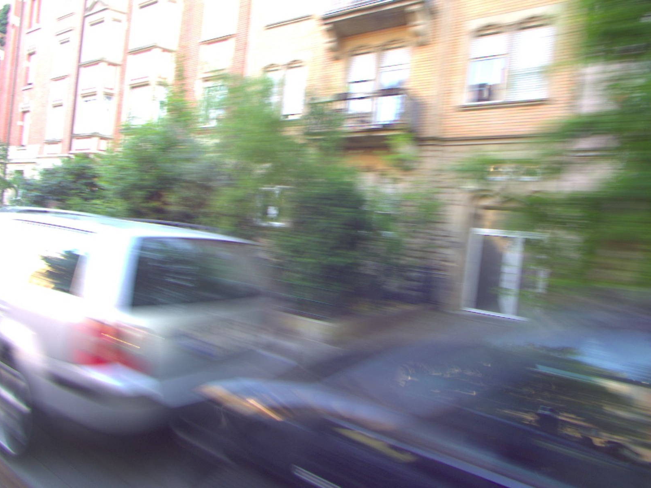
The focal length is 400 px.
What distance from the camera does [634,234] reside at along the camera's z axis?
3684mm

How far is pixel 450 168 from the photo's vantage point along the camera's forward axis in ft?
12.3

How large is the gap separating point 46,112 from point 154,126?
20669mm

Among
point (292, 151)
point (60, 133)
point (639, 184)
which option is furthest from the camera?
point (60, 133)

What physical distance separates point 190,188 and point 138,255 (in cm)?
553

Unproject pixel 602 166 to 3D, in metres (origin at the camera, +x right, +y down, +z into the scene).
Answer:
(2.84, -0.76, 4.05)

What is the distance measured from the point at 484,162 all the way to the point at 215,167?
5143 millimetres

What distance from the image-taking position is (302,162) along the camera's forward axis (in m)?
7.30

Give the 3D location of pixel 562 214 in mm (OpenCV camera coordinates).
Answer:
(2479, -290, 4119)

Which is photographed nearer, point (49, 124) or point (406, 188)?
point (406, 188)

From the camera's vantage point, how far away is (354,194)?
622 centimetres

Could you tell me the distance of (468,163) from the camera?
414 cm

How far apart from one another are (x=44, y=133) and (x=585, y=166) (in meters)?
28.2

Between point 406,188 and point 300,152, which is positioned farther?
point 406,188

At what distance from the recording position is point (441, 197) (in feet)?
36.5

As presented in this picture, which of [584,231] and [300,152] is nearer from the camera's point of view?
[584,231]

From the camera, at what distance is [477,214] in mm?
10828

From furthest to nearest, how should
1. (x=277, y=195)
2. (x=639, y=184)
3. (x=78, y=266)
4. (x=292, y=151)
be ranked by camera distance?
1. (x=277, y=195)
2. (x=292, y=151)
3. (x=639, y=184)
4. (x=78, y=266)

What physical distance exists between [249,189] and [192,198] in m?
2.12

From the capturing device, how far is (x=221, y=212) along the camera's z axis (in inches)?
306

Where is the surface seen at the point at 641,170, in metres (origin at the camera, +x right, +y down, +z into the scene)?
(2.90, -0.65, 3.62)

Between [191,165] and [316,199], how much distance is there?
3.00m

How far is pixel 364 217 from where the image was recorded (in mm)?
6262
